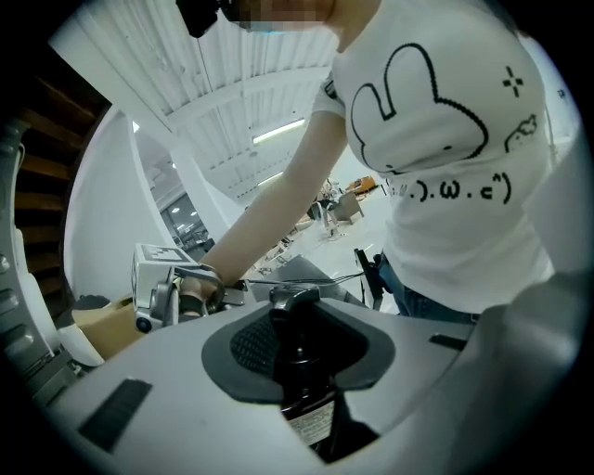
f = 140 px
Quick sanity check: the surface at <336, 266> more than 0.86 meters out from the camera? Yes or no? Yes
How much extra distance from the camera does the surface at <347, 262> have compared with the surface at <306, 292>? 1.59 meters
How far is the surface at <348, 171> from where the picture was taken? 3.77 meters
From this vantage point, how far off is the surface at <177, 201>? 4.38 meters
What's the camera depth reading for the surface at <181, 217>? 4.44 meters
From the viewpoint of this shot, is the surface at <345, 211> under 3.7 meters away? Yes or no? Yes
